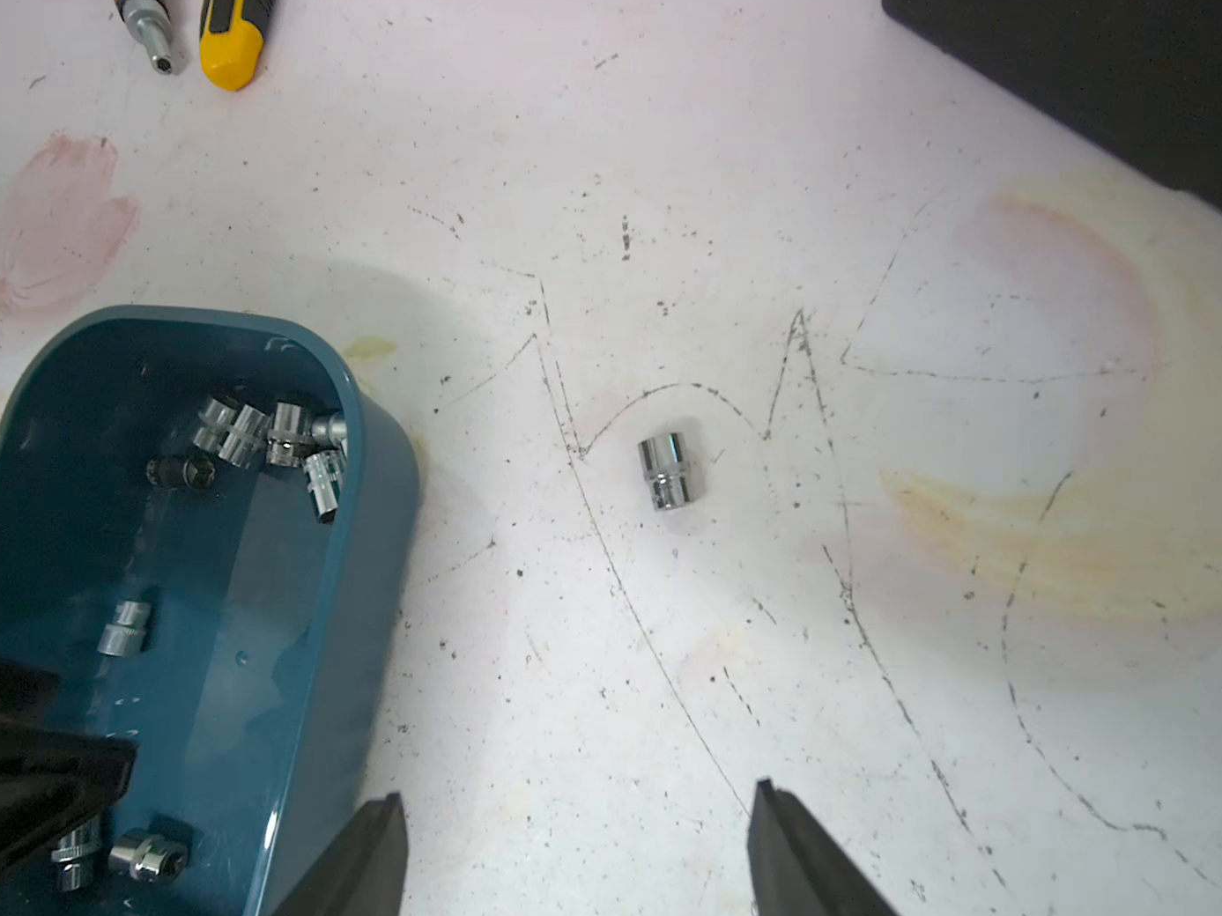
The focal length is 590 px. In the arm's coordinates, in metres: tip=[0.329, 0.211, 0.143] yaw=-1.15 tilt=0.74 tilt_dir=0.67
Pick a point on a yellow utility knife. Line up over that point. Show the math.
Yellow utility knife: pixel (236, 16)
Where the gripper would land: (651, 729)
Offset right in the picture: about -0.209 m
Offset up in the picture: about 0.330 m
Picture right, in the arm's axes = (cos(yaw), sin(yaw)) = (cos(-1.15), sin(-1.15)) = (0.408, -0.913)
Picture up, in the arm's axes = (-sin(yaw), cos(yaw)) = (0.913, 0.408)
Move = offset right * picture right + offset up * picture up = -0.209 * (0.408, -0.913) + 0.330 * (0.913, 0.408) = (0.216, 0.325) m
Goal = tip + move = (0.329, 0.211) + (0.216, 0.325) = (0.545, 0.536) m
Distance to move = sqrt(0.216^2 + 0.325^2) = 0.390 m
Lined up before the move (within 0.02 m)? 0.390 >= 0.02, so no
